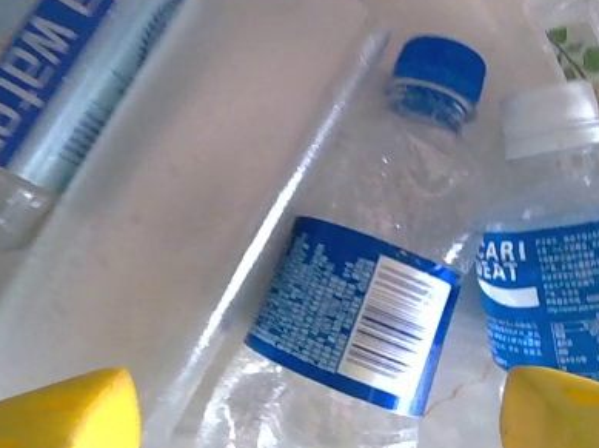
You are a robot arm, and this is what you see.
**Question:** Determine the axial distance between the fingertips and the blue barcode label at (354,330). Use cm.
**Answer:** Close to 5.7 cm.

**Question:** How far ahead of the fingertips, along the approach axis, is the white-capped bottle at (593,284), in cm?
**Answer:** About 7.0 cm.

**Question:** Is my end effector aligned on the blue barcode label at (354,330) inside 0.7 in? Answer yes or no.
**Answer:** No.

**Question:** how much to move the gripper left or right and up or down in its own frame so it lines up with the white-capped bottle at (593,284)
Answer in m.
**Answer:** It's 0.078 m right and 0.029 m down.

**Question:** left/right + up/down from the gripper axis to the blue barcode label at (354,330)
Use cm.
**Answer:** It's 1.0 cm right and 3.4 cm down in the gripper's frame.

